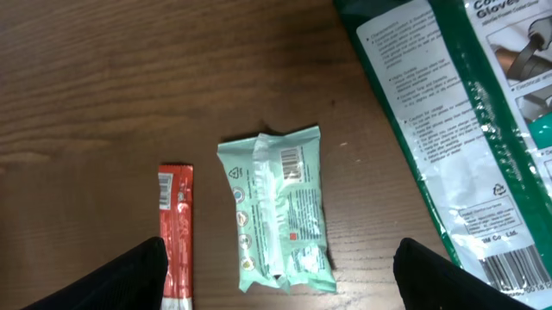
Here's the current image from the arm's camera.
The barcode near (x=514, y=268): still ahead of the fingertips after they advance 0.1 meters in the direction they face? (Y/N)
N
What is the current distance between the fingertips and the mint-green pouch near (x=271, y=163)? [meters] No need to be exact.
0.13 meters
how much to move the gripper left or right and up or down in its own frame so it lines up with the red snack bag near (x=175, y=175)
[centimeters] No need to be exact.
Left 9 centimeters, then down 6 centimeters
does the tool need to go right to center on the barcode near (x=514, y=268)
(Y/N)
Y
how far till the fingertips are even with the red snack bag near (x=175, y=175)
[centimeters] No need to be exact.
15 centimeters
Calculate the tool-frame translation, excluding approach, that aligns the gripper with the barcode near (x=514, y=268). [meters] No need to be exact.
Right 0.17 meters, then down 0.09 meters
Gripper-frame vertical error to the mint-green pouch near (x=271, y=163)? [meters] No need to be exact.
Down 0.03 meters
